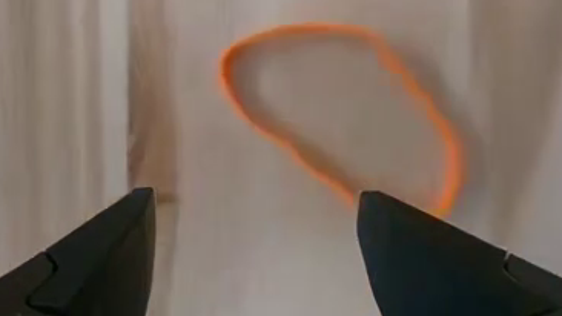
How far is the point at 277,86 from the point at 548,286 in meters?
0.087

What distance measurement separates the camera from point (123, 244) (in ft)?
0.262

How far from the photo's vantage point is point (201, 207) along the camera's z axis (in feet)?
0.482

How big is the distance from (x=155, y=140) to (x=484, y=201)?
93mm

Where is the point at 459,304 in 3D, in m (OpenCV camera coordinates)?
(0.025, 0.021, 0.075)

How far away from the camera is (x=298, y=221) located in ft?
0.480

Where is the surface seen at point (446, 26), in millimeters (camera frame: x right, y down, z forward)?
(43, -35, 137)

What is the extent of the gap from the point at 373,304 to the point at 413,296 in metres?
0.065

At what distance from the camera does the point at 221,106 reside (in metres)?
0.142

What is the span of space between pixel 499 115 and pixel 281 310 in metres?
0.081

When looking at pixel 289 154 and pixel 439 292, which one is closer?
pixel 439 292

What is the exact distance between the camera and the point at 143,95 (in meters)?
0.142

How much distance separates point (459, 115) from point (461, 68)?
0.013 meters

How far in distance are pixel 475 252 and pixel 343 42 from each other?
0.246 feet

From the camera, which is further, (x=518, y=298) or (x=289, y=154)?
(x=289, y=154)

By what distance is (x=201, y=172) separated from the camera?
0.145 meters

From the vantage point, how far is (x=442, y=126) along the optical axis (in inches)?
5.54

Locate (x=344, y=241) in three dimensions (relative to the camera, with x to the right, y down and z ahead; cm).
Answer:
(1.7, 2.4, 14.7)

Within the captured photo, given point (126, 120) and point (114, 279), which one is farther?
point (126, 120)

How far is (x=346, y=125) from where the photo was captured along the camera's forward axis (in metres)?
0.142

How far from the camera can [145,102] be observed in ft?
0.468
